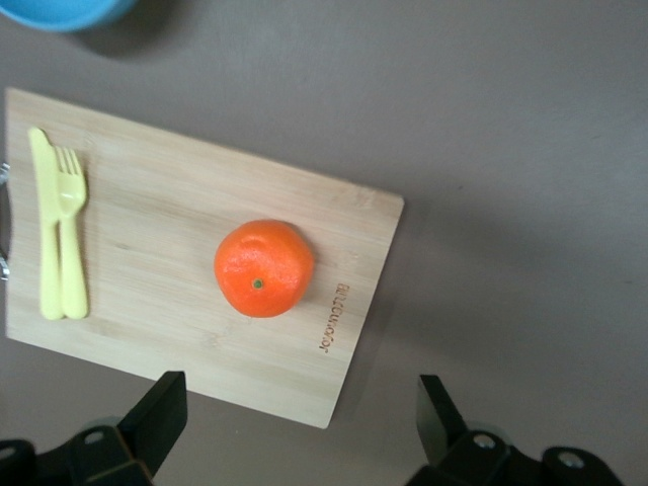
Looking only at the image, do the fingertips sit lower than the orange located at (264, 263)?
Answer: yes
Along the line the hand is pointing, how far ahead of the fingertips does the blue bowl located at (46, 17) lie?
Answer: approximately 12.2 cm
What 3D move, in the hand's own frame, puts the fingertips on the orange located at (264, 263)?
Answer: 3.4 cm to the left, 4.0 cm up and 11.9 cm forward
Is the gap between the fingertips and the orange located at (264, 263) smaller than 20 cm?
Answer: yes
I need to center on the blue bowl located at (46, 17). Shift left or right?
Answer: left
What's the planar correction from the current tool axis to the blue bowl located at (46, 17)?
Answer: 18.3 cm to the left and 21.0 cm up
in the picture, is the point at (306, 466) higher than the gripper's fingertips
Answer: no
